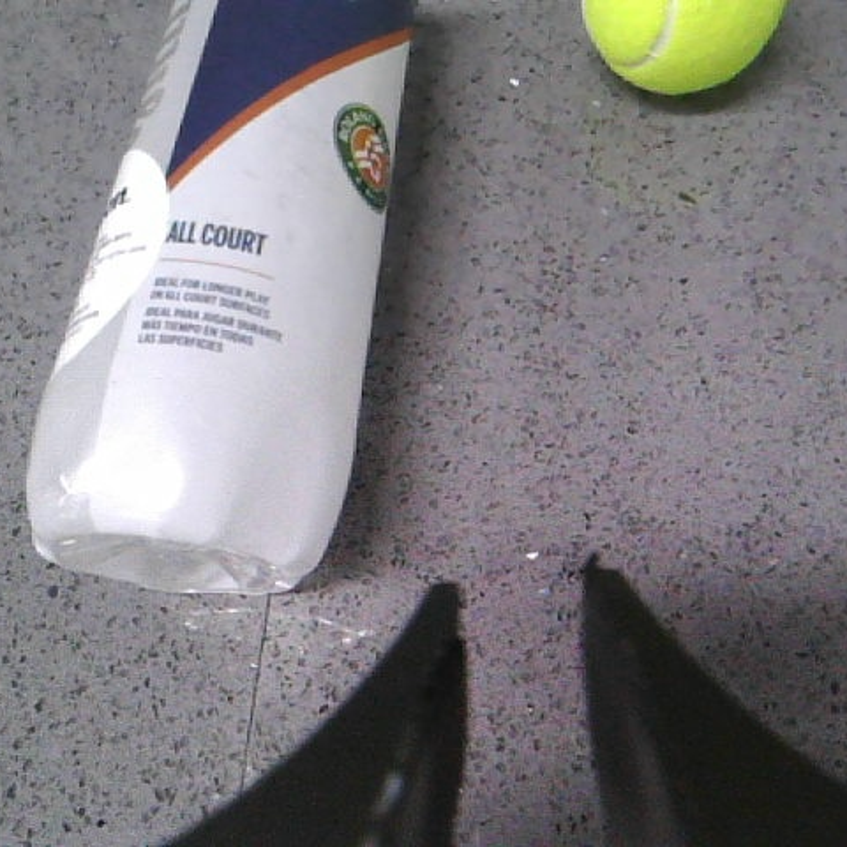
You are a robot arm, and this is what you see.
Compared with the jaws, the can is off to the left.
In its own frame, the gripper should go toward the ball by 51 mm right and 81 mm up.
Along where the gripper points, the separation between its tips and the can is 100 mm.
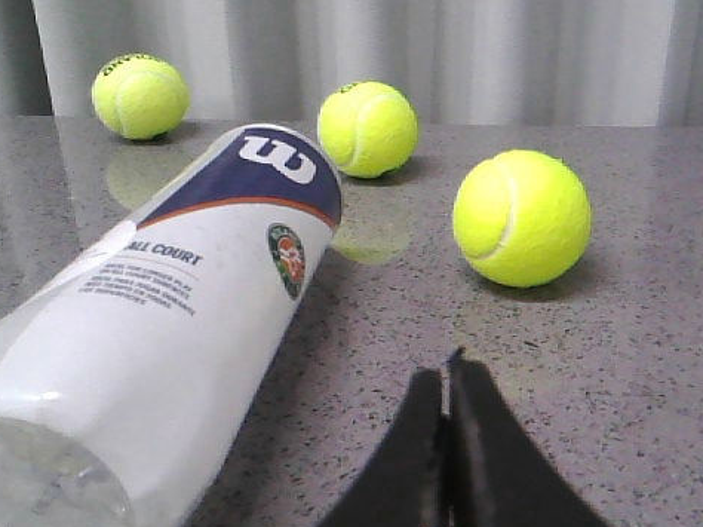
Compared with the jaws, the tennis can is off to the left.
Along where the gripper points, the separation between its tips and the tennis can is 81 mm.
